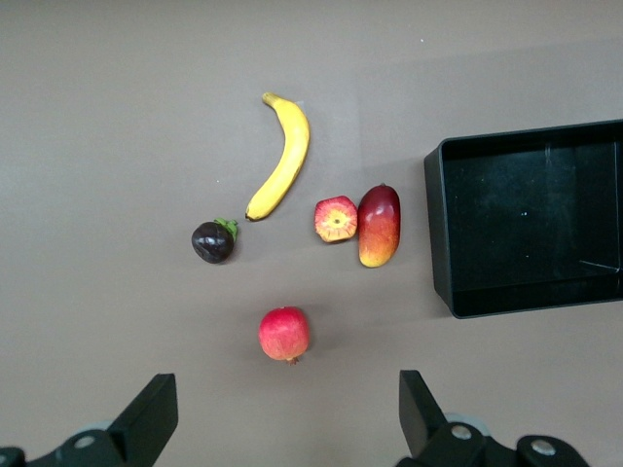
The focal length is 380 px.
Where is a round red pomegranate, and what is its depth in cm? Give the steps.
Location: (284, 328)
Edge pixels: (283, 307), (283, 360)
Size in pixels = 360 - 307 = 53 px
Physical size ≈ 7.8 cm
Depth = focal length × physical size / size in pixels = 380 × 7.8 / 53 = 55.9 cm
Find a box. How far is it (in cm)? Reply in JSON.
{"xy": [527, 203], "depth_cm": 58.9}
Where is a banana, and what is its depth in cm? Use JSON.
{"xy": [293, 121], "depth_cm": 54.3}
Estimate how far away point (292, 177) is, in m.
0.558
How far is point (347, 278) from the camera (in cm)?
60.3
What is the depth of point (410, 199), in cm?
59.0
